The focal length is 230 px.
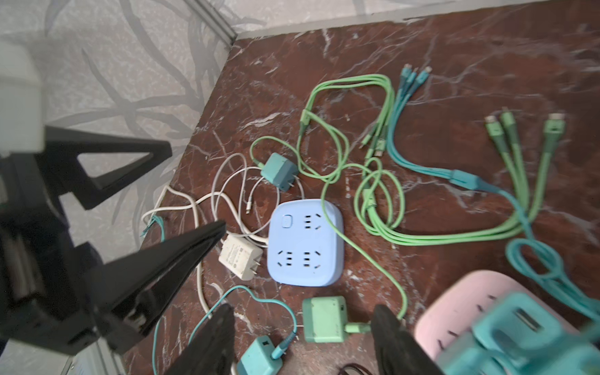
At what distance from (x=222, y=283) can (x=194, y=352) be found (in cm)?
34.2

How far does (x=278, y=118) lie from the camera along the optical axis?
418 mm

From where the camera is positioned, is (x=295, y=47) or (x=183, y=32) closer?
(x=295, y=47)

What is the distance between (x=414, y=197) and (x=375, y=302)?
118mm

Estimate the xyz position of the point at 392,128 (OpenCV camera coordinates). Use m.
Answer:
(0.118, -0.071, 0.292)

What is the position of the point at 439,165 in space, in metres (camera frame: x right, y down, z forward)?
(0.156, -0.023, 0.257)

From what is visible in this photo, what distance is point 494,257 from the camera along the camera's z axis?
213 mm

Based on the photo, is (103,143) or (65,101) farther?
(65,101)

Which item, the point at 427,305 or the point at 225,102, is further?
the point at 225,102

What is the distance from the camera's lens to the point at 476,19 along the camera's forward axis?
279 mm

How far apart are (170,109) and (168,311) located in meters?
0.444

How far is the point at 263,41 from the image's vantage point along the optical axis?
0.516 metres

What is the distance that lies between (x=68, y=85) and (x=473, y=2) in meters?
0.697

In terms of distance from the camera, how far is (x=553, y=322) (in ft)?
0.438

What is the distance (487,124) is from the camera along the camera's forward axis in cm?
23.7

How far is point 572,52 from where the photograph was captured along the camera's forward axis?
222 mm

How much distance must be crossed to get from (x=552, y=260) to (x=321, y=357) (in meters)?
0.234

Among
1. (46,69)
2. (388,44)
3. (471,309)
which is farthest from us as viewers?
(46,69)

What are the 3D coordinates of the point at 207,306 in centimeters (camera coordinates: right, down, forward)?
(-15.3, 18.3, 38.4)

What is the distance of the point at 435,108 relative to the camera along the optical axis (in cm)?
27.6

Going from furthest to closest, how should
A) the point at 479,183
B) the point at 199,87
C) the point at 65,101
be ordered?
the point at 199,87
the point at 65,101
the point at 479,183

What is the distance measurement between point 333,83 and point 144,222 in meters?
0.545

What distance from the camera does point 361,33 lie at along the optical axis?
14.57 inches
